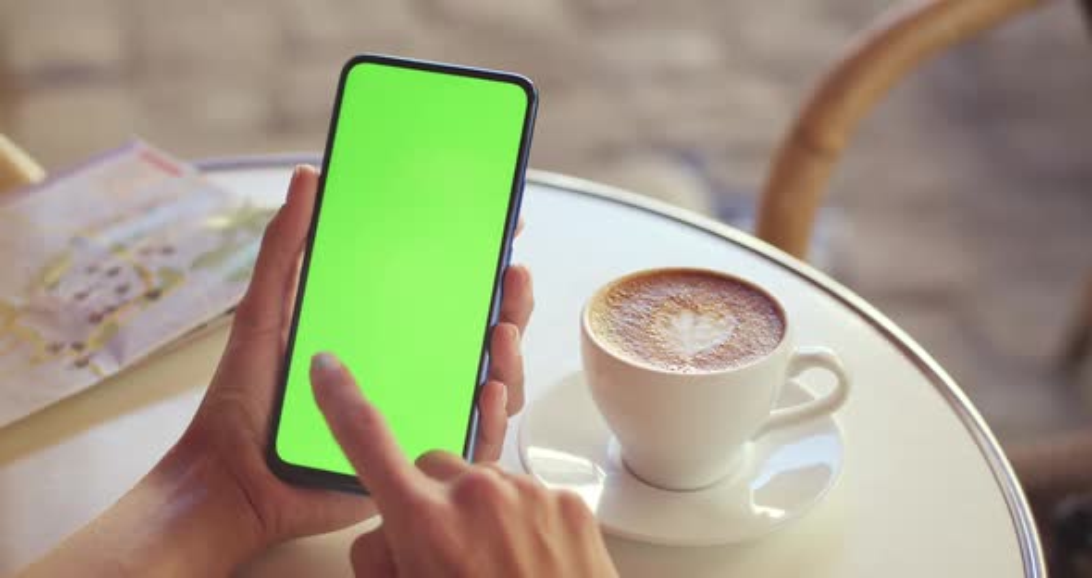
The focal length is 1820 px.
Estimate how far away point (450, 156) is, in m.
0.720
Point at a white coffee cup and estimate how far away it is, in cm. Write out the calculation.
Position in the image: (700, 404)
Endpoints: (600, 412), (848, 391)
Span in pixels = √((848 − 600)² + (412 − 391)²) = 249 px
Real span ≈ 9.8 cm
Distance = focal length × real span / span in pixels = 1820 × 9.8 / 249 = 71.6 cm
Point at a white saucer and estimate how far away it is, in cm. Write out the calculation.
Position in the image: (678, 514)
Endpoints: (522, 458), (830, 488)
Span in pixels = √((830 − 522)² + (488 − 458)²) = 309 px
Real span ≈ 12.5 cm
Distance = focal length × real span / span in pixels = 1820 × 12.5 / 309 = 73.6 cm
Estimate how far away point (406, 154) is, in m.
0.724
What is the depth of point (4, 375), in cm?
81.6
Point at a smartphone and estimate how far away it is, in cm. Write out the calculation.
Position in the image: (406, 256)
Endpoints: (347, 490), (454, 67)
Span in pixels = √((454 − 347)² + (490 − 67)²) = 436 px
Real span ≈ 17.3 cm
Distance = focal length × real span / span in pixels = 1820 × 17.3 / 436 = 72.2 cm
